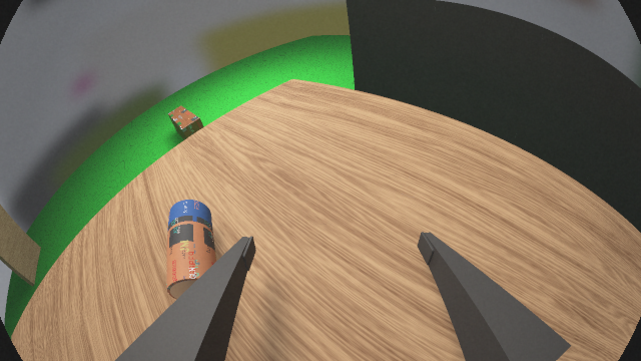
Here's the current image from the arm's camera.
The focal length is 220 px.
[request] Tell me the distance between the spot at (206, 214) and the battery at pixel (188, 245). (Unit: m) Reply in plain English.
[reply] Straight-line distance, the spot at (206, 214) to the battery at pixel (188, 245): 0.033 metres.
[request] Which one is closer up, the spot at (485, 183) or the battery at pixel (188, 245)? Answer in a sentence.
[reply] In the depth comparison of the spot at (485, 183) and the battery at pixel (188, 245), the closer one is the battery at pixel (188, 245).
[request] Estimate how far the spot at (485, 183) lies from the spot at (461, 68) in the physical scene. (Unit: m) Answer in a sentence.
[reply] The spot at (461, 68) and the spot at (485, 183) are 0.296 metres apart.
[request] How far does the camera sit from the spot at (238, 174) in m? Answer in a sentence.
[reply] The z-distance from the camera to the spot at (238, 174) is 0.188 metres.
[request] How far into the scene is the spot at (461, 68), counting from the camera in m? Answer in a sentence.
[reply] From the viewpoint of this photo, the spot at (461, 68) is 0.305 metres away.
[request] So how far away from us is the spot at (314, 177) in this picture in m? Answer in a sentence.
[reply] Looking through the camera, the spot at (314, 177) is about 0.171 metres away.
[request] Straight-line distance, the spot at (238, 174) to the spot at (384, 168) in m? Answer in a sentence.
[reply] Measured point to point, the spot at (238, 174) and the spot at (384, 168) are 0.127 metres apart.
